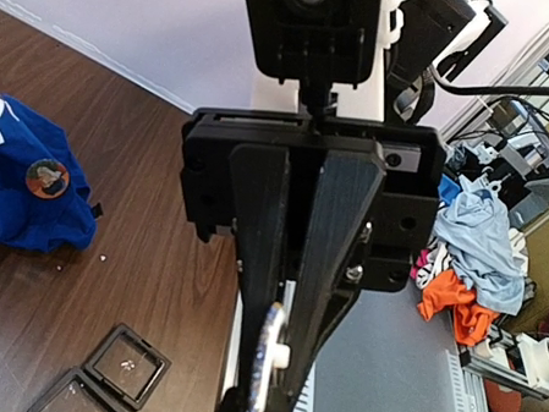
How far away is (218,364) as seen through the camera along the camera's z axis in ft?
1.481

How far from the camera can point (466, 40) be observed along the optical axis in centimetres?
46.1

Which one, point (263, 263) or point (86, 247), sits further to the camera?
point (86, 247)

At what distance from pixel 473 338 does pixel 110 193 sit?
73.3cm

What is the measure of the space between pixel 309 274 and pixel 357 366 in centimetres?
53.0

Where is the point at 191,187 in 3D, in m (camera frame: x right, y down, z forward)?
(-0.034, -0.007, 0.166)

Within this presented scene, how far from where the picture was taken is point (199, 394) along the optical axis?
0.414 meters

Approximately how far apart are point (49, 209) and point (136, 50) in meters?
0.443

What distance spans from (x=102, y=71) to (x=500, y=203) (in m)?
0.833

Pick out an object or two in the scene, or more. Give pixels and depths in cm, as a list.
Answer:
- round dark badge (48, 179): 35.2 cm

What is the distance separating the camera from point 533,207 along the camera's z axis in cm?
300.4

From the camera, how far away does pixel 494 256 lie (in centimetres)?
75.9

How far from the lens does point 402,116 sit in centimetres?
25.4

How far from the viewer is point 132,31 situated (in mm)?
679

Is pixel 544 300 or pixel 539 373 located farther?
pixel 544 300

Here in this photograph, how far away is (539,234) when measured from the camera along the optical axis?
2820mm

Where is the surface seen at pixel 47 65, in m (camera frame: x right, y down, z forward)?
(-0.372, -0.233, 0.581)

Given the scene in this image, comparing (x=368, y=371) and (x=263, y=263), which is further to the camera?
(x=368, y=371)
